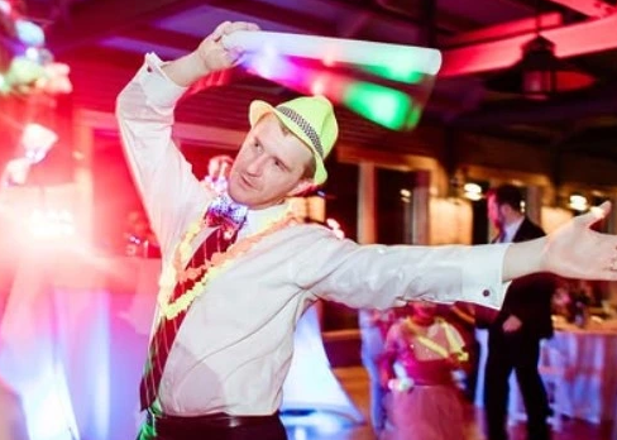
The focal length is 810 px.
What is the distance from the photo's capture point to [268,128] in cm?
177

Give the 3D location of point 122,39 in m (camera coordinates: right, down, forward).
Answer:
(-1.63, -1.57, 7.05)

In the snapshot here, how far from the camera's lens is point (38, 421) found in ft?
13.2

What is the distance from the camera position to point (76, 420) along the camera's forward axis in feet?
14.3

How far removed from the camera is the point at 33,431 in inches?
157

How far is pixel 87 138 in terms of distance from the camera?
22.8 ft

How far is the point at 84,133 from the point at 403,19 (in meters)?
2.89

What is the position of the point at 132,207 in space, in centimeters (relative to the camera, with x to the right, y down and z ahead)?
(-157, -11, 715)

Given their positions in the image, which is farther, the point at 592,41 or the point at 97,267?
the point at 592,41

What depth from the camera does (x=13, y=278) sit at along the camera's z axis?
4778mm

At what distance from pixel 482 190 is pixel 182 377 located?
9611mm

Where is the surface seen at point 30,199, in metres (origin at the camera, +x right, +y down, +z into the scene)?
(-2.04, -0.15, 5.86)

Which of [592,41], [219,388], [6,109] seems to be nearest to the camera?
[6,109]

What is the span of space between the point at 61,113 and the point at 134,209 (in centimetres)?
112

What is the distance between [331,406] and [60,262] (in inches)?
85.6

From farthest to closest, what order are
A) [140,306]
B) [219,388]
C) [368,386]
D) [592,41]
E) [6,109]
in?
1. [368,386]
2. [592,41]
3. [140,306]
4. [219,388]
5. [6,109]

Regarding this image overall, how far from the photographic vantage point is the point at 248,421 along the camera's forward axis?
1655 mm

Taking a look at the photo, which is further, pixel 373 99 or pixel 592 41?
pixel 592 41

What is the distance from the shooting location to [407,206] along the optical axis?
10.0 metres

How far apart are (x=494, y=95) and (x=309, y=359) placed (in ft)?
18.3

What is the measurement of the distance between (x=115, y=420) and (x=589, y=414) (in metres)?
3.50

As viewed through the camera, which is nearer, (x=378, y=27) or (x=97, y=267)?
(x=97, y=267)

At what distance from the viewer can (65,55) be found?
21.6 ft
